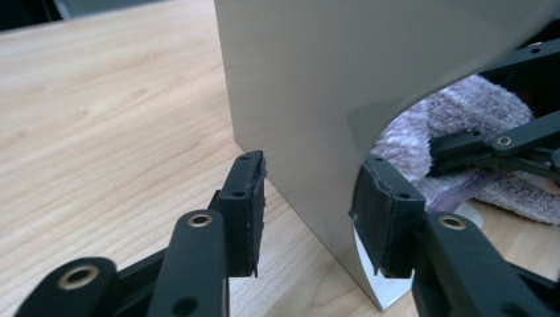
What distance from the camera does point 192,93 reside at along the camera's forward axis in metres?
0.25

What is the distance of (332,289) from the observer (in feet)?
0.42

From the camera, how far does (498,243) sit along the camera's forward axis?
0.15 m

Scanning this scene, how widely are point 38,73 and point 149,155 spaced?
183 mm

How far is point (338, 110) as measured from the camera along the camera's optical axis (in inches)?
3.31

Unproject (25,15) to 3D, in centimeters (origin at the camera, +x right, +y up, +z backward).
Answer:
(-101.8, 57.5, -114.2)

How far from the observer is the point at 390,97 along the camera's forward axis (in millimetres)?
68

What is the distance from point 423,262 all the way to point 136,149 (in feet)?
0.61

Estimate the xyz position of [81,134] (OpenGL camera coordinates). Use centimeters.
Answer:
(-14.5, 1.8, -20.8)

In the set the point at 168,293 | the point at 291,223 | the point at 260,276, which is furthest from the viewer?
the point at 291,223

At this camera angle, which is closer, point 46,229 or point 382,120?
point 382,120

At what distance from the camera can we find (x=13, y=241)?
0.14 meters

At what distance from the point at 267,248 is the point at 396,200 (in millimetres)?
88

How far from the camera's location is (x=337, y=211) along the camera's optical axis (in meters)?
0.11

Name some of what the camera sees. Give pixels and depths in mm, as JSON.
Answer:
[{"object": "towel", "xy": [455, 111], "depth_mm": 145}]

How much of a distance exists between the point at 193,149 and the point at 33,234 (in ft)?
0.31

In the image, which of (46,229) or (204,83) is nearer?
(46,229)

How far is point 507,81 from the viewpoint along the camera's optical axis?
15.2 cm
